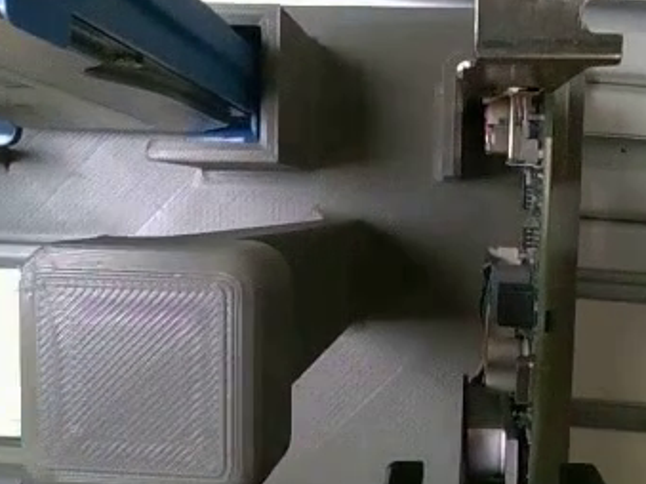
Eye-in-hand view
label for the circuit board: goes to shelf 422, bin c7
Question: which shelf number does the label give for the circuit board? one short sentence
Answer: the label says it goes to shelf 422.

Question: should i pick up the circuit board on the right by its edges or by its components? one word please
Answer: edges

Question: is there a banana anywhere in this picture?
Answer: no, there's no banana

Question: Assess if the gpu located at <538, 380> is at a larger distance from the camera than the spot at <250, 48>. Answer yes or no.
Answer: No

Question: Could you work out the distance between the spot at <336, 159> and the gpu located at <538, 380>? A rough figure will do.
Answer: 104 mm

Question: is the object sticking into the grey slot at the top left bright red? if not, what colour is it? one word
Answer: blue

